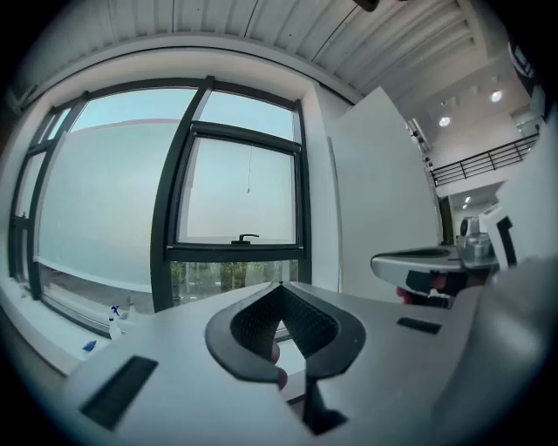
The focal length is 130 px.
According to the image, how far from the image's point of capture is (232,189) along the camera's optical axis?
857 mm

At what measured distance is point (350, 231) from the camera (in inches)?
24.20

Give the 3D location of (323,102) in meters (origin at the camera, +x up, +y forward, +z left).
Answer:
(1.018, 0.870, -0.373)

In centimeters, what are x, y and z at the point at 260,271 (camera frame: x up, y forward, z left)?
(-35.6, 89.0, 13.5)

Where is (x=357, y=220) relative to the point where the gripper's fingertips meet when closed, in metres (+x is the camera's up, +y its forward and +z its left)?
(0.054, 0.465, -0.366)

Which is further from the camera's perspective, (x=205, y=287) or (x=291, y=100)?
(x=291, y=100)

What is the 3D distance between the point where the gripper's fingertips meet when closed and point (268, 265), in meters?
0.859

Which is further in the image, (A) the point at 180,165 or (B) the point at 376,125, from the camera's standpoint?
(A) the point at 180,165

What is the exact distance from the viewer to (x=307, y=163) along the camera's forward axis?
1.012 m

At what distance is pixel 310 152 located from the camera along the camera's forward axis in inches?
38.61

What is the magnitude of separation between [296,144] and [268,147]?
25.3cm

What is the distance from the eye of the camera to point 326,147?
795 mm

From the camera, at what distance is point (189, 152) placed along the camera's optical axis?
2.326 ft

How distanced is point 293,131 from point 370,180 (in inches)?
39.46

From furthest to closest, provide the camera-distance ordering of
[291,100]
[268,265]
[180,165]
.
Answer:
[291,100] → [268,265] → [180,165]

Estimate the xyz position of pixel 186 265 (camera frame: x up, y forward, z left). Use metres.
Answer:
(-0.276, 0.697, 0.579)

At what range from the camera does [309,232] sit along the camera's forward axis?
92.0 cm

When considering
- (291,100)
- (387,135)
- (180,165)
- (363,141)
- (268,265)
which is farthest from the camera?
(291,100)

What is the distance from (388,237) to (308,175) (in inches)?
28.90

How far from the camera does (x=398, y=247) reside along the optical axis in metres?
0.389

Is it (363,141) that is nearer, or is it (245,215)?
(363,141)

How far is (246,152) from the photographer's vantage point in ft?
3.061

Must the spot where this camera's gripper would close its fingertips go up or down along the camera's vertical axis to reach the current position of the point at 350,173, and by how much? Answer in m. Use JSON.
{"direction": "up", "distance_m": 0.304}

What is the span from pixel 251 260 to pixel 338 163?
0.785 meters

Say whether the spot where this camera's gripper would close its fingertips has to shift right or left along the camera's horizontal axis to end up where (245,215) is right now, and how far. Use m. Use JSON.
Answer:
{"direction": "left", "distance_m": 0.236}

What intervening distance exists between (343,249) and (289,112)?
1.476 metres

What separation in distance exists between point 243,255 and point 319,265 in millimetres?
483
